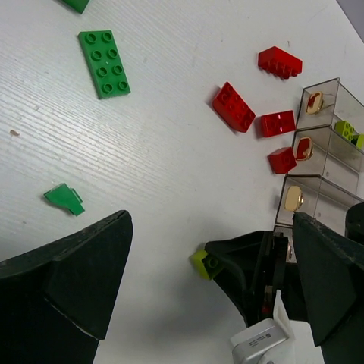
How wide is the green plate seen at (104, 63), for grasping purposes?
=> 3.3 cm.
